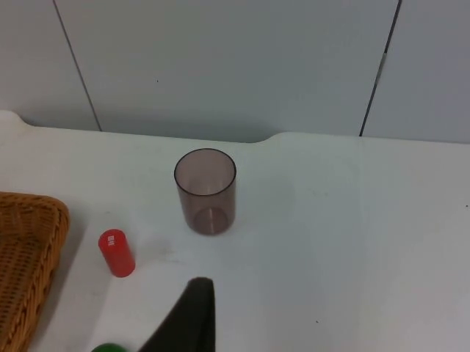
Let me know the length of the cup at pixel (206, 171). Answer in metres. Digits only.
0.108
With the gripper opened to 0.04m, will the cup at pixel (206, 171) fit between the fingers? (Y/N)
N
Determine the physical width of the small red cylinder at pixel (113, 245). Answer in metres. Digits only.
0.028
